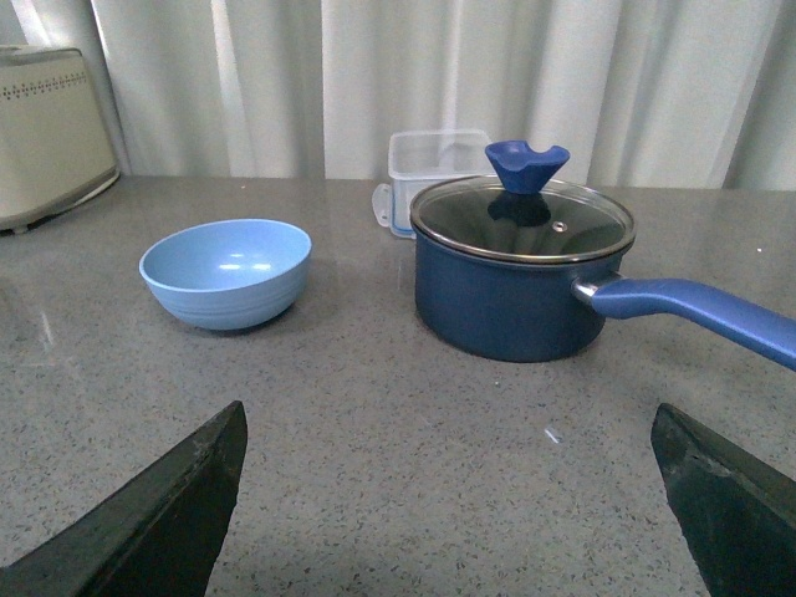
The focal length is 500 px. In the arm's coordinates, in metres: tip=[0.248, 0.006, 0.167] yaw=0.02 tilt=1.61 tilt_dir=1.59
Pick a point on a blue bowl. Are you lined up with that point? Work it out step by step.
Blue bowl: pixel (228, 274)
Spot straight below the gripper: below the picture
Offset right in the picture: about -0.168 m
Offset up in the picture: about 0.337 m
Picture right, in the arm's axes = (cos(yaw), sin(yaw)) = (cos(0.02), sin(0.02)) = (1.000, 0.020)
Picture up, in the arm's axes = (-sin(yaw), cos(yaw)) = (-0.020, 1.000)
Move = offset right * picture right + offset up * picture up = -0.168 * (1.000, 0.020) + 0.337 * (-0.020, 1.000) = (-0.175, 0.334) m
New position = tip + move = (0.248, 0.006) + (-0.175, 0.334) = (0.073, 0.340) m
Distance to move = sqrt((-0.175)^2 + 0.334^2) = 0.377 m
Lined up (within 0.02 m)? 0.377 >= 0.02, so no
